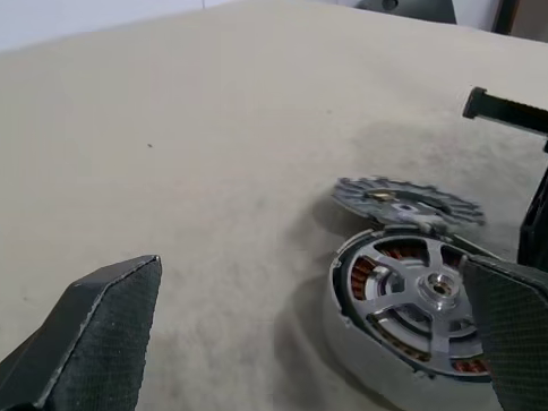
The depth of the point at <499, 176> is 32.8cm.
The depth of the point at <200, 377> is 18.8cm.
The depth of the point at <126, 410> is 7.9cm.
The depth of the point at <135, 356> is 8.6cm.
The depth of the point at <249, 180> is 32.1cm.
The depth of the point at <313, 242> is 26.2cm.
The point at <540, 266> has a depth from the camera of 18.0cm.
